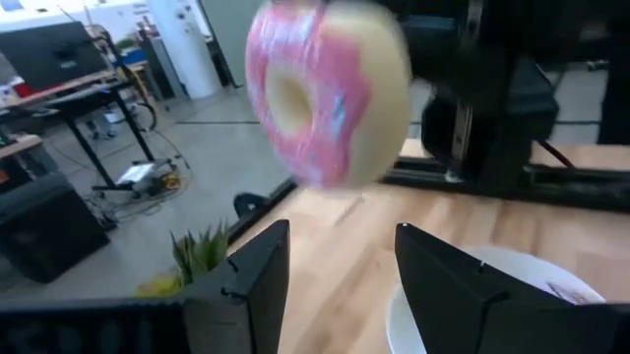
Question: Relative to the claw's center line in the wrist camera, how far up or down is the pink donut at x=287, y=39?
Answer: 64 millimetres up.

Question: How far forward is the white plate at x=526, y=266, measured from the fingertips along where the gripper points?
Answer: 225 millimetres.

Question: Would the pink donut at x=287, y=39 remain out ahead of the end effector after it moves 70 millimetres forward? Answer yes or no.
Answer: No.

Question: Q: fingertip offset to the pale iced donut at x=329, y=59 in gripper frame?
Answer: 6 millimetres left; 57 millimetres up; 16 millimetres forward.

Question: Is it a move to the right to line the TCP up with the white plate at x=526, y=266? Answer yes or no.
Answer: Yes.

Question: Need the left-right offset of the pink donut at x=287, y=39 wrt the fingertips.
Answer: 21 millimetres left.

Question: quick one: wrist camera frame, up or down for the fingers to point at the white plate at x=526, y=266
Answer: Down.

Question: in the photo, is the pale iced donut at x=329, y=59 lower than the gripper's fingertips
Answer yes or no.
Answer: No.

